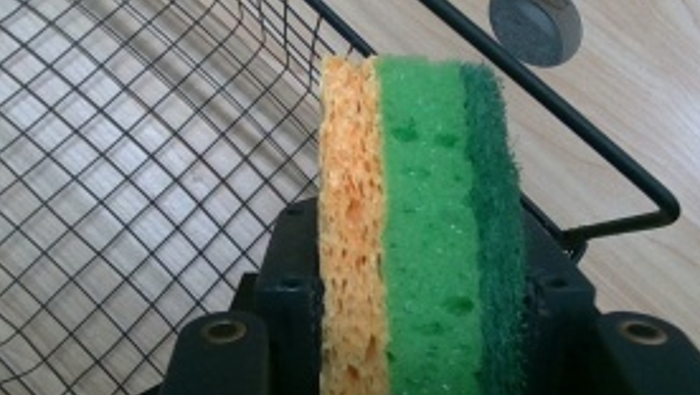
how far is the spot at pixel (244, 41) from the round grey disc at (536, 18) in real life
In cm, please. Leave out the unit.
15
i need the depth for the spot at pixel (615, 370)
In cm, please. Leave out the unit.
6
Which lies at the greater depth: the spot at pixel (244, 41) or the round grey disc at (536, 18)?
round grey disc at (536, 18)
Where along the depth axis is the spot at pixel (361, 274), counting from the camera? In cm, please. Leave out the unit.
7
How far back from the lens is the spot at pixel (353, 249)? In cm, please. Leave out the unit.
7
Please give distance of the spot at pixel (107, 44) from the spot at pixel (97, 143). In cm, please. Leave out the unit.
4
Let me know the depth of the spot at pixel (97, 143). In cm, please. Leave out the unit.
21
